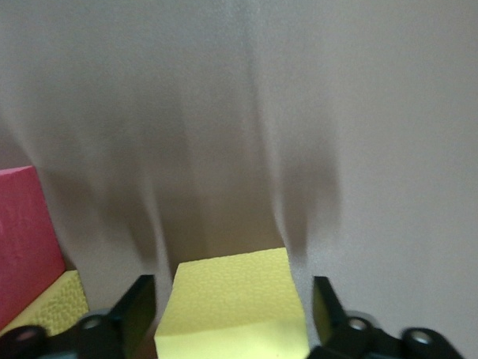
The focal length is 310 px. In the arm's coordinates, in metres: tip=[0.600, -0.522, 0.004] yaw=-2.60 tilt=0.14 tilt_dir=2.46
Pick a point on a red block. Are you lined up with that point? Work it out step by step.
Red block: at (30, 258)
Where the gripper would land: (233, 288)
Error right in the image ≈ -0.094 m
Error up in the image ≈ 0.032 m
Image right, in the arm's axes = (cos(yaw), sin(yaw)) = (cos(-2.60), sin(-2.60)) = (-0.857, -0.516)
Image up, in the arm's axes = (-sin(yaw), cos(yaw)) = (0.516, -0.857)
Move = error right * image right + error up * image up = -0.094 * (-0.857, -0.516) + 0.032 * (0.516, -0.857) = (0.097, 0.021) m
New position = tip + move = (0.600, -0.522) + (0.097, 0.021) = (0.697, -0.501) m
Length of the move = sqrt(0.097^2 + 0.021^2) = 0.099 m
Lined up (within 0.02 m)? 0.099 >= 0.02, so no
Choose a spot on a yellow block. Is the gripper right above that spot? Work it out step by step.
Yellow block: at (233, 314)
Where the gripper would land: (233, 288)
Error right in the image ≈ 0.002 m
Error up in the image ≈ 0.020 m (as if seen from straight overhead; perspective puts the point's pixel below the landing spot)
Image right, in the arm's axes = (cos(yaw), sin(yaw)) = (cos(-2.60), sin(-2.60)) = (-0.857, -0.516)
Image up, in the arm's axes = (-sin(yaw), cos(yaw)) = (0.516, -0.857)
Move = error right * image right + error up * image up = 0.002 * (-0.857, -0.516) + 0.020 * (0.516, -0.857) = (0.009, -0.018) m
New position = tip + move = (0.600, -0.522) + (0.009, -0.018) = (0.609, -0.540) m
Length of the move = sqrt(0.009^2 + (-0.018)^2) = 0.02012 m
Lined up (within 0.02 m)? 0.02012 >= 0.02, so no
